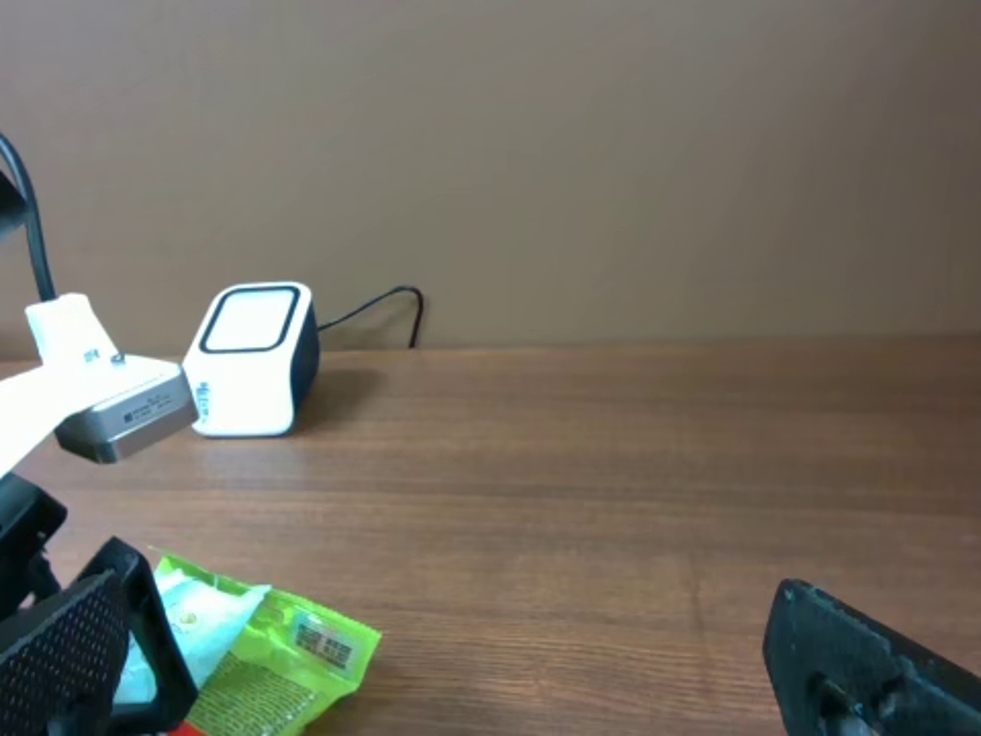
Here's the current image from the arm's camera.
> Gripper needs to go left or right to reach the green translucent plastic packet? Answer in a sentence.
Relative to the gripper, the green translucent plastic packet is on the left.
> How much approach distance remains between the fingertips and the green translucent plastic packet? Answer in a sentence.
The forward offset of the green translucent plastic packet from the gripper's fingertips along the gripper's axis is 5.2 in.
